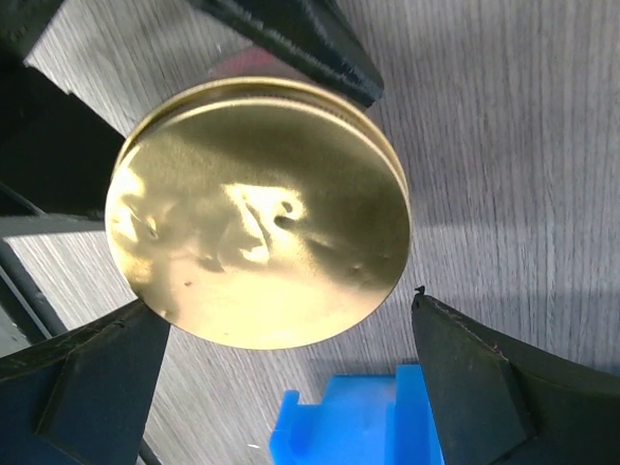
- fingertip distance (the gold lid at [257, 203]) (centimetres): 5.5
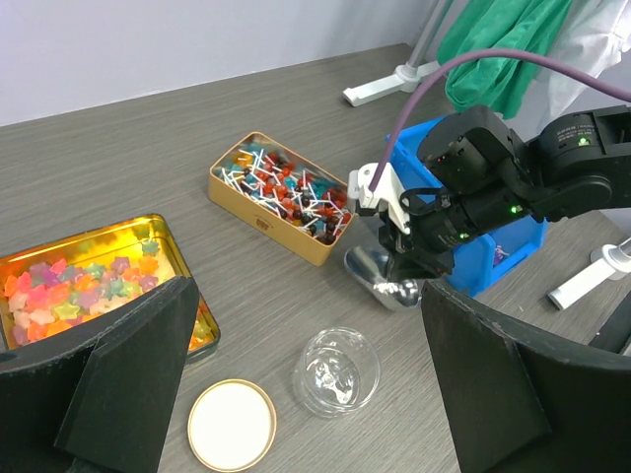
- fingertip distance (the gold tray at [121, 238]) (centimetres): 37.1
